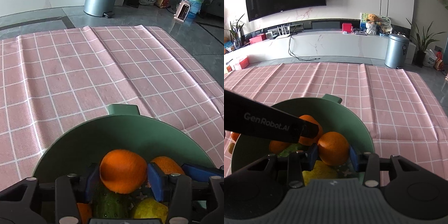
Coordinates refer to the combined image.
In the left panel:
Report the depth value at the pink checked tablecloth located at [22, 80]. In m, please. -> 0.295
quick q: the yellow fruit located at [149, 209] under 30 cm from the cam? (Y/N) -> Y.
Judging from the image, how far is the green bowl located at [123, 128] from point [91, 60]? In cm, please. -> 21.1
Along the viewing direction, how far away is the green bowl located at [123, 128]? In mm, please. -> 199
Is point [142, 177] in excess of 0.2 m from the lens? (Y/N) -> N.
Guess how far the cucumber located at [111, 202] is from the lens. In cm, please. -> 16.4
